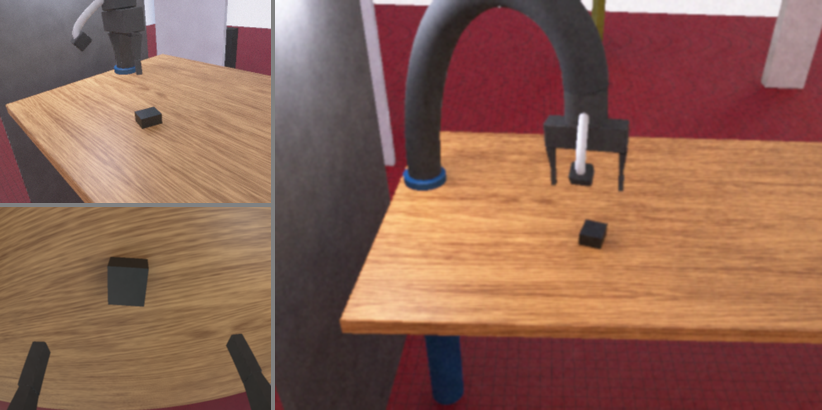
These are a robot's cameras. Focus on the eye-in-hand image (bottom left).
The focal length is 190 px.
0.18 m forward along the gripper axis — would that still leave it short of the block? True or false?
False.

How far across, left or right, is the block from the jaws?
Left: 0.005 m.

